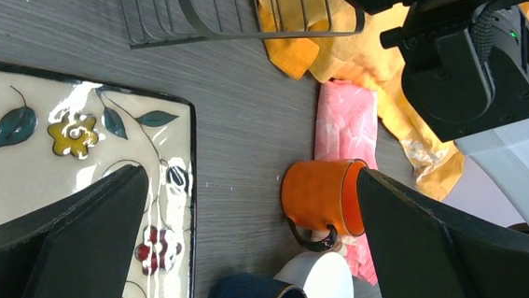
Do your fingertips sit left of the square tray @ 53,134? (Y/N)
N

Do the gripper's fingertips sit more than 8 inches away from the white bowl @ 327,293, measured in a straight line? (Y/N)
Y

left or right: which way does the square tray @ 53,134 go to reach the pink cloth @ 342,115?
right

Pretend the robot grabs the orange mug and brings it to the square tray @ 53,134. Does the gripper carry it left or right in the frame?
left

